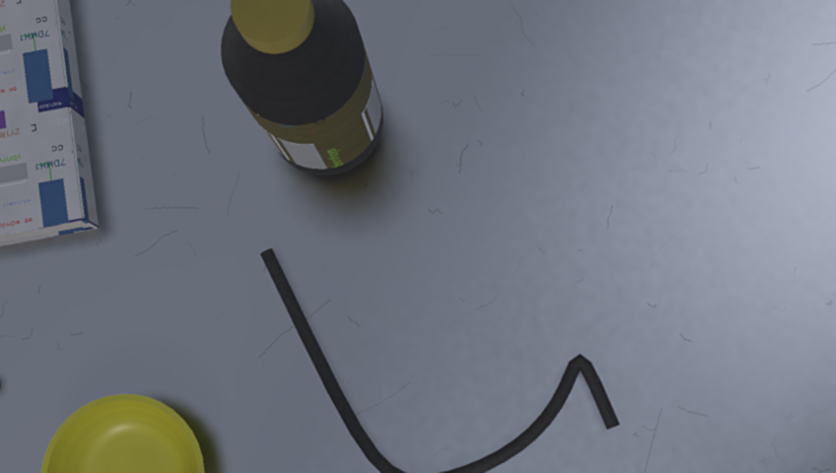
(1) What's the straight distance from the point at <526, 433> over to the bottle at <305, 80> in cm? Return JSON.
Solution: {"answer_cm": 20.4}
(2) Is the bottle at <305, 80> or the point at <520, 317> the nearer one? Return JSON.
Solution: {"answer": "bottle at <305, 80>"}
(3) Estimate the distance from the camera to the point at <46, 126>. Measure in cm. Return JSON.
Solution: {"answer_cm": 59.3}
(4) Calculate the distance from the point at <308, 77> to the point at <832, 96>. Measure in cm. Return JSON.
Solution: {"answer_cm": 27.5}
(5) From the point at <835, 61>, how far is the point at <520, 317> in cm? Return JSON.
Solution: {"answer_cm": 20.3}
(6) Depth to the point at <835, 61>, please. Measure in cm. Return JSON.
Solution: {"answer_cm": 59.9}
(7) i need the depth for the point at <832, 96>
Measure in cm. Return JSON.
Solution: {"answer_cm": 59.6}
